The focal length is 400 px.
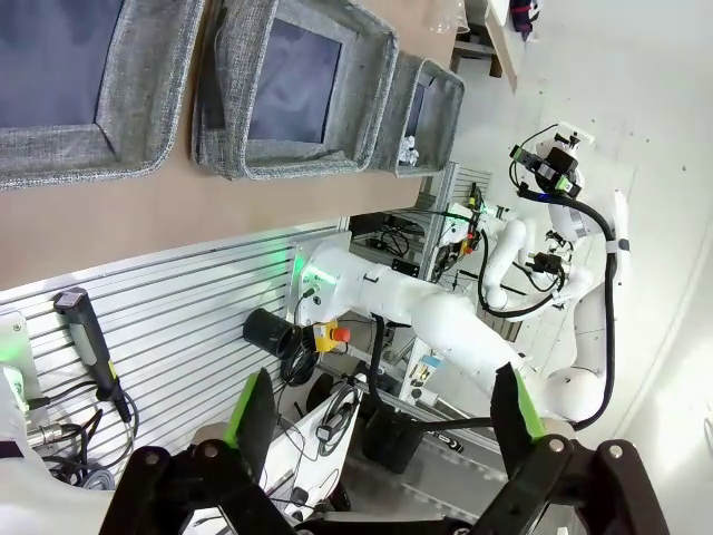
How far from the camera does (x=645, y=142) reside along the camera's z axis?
8.781 feet

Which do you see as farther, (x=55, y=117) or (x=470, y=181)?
(x=470, y=181)

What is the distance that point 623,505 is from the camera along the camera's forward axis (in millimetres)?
71

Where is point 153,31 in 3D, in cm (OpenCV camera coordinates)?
(-18.8, -21.6, 28.1)

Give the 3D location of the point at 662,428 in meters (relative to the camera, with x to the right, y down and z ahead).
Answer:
(2.364, 1.224, 2.378)

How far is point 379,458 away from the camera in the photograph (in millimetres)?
2820

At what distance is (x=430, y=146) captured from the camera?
0.910 meters

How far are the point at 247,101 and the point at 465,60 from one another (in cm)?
355.3

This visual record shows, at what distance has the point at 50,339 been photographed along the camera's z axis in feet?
1.382

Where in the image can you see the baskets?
(291,155)

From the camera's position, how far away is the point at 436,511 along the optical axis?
2572 mm

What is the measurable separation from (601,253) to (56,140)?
11.737ft

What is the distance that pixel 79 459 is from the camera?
18.90 inches

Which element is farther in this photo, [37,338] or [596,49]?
[596,49]

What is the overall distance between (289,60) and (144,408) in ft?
2.031

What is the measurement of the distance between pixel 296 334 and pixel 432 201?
1443 mm

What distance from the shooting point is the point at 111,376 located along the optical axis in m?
0.508

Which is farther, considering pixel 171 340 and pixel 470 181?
pixel 470 181
